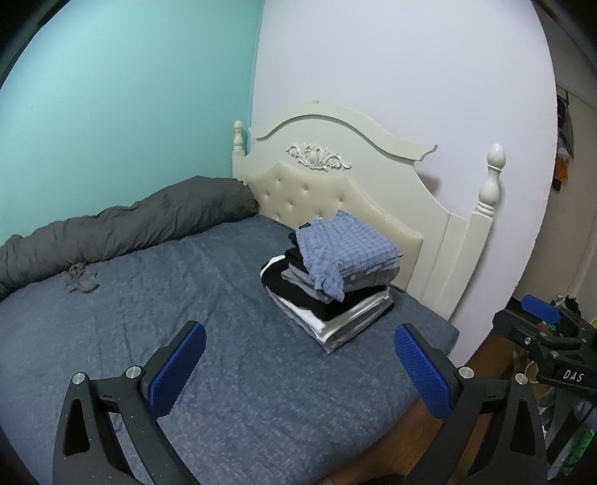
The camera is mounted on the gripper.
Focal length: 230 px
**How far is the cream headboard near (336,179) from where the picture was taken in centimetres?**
84.0 cm.

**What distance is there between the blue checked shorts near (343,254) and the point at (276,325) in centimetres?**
31.1 cm.

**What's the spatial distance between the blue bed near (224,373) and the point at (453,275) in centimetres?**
71.3 cm.

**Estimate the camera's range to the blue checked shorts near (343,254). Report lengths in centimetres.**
47.1 cm.

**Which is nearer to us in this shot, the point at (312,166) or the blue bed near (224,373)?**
The blue bed near (224,373).

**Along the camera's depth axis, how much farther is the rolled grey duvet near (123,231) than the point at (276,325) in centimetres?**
20.5 cm.

